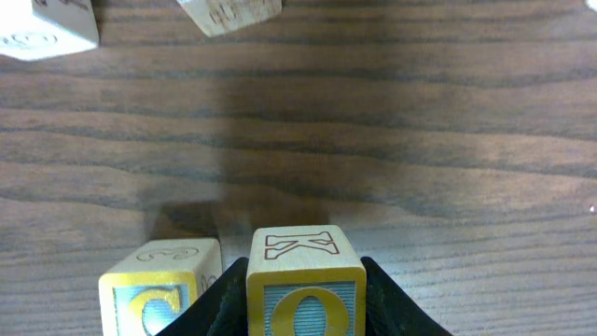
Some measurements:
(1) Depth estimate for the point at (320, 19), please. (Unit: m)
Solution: approx. 0.114 metres
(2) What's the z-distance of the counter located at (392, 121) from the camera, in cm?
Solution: approx. 11.8 centimetres
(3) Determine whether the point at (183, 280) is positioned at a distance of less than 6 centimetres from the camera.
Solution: no
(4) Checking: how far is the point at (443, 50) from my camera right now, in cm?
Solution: approx. 11.6 centimetres
